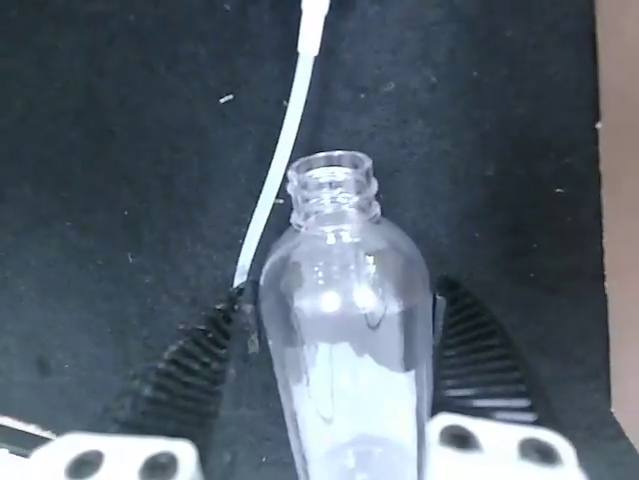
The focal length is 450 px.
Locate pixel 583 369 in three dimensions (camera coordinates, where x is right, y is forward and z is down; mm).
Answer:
(86, 145, 43)

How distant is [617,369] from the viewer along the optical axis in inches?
5.31

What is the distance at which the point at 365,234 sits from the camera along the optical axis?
113 mm

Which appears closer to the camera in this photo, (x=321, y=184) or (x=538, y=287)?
(x=321, y=184)

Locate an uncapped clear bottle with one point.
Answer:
(345,330)

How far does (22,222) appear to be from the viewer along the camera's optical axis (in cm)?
12.5

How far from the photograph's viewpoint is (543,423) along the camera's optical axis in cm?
7.9

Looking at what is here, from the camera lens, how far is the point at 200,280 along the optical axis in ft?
0.43

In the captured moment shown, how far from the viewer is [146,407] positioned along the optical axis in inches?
3.40

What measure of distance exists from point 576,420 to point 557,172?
93mm

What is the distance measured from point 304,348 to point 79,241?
0.07 metres

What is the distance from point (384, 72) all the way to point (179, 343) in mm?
78

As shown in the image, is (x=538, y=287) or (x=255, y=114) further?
(x=538, y=287)

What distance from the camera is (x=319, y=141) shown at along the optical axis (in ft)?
0.37

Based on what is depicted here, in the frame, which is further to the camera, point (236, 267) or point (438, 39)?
point (236, 267)

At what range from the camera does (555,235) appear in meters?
0.12

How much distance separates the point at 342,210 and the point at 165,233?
51 mm

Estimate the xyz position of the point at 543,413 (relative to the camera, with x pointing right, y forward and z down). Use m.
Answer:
(0.041, 0.082, 0.032)
